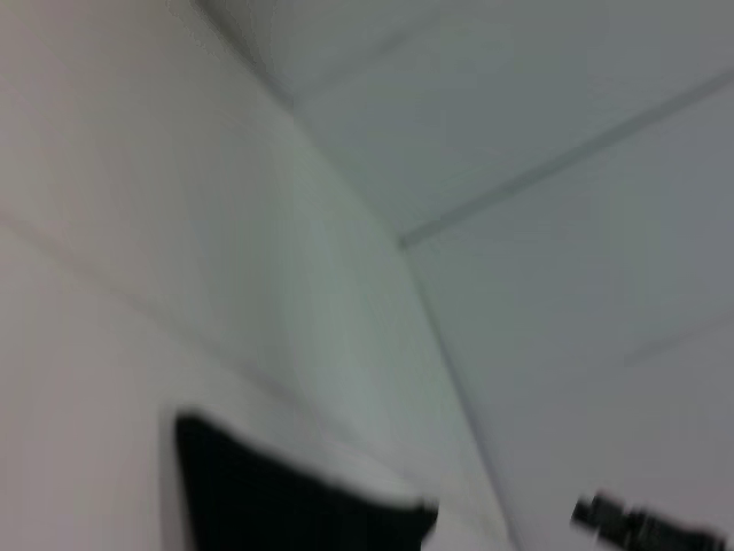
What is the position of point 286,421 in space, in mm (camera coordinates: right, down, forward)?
(-53, 104, 511)

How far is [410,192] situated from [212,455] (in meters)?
0.772

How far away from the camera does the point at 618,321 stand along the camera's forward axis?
1012mm

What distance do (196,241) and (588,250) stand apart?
73.7 cm

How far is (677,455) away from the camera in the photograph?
0.885 meters

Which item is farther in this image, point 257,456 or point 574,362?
point 574,362

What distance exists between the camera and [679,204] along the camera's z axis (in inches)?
41.65

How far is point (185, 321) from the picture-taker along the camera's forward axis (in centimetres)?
45.0

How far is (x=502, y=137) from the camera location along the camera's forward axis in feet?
3.491

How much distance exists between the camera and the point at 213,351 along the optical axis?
0.466 metres

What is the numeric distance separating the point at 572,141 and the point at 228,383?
0.808 metres

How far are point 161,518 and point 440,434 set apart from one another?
61.7 cm

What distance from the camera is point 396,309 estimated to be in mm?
1057

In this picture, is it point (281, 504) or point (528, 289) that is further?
point (528, 289)

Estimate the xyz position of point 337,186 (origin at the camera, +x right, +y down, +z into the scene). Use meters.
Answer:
(-0.033, -0.144, 1.075)

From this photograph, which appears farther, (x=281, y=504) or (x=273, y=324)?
(x=273, y=324)

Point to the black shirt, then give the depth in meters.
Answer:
[275,495], 0.439 meters

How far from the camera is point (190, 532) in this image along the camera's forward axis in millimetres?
350
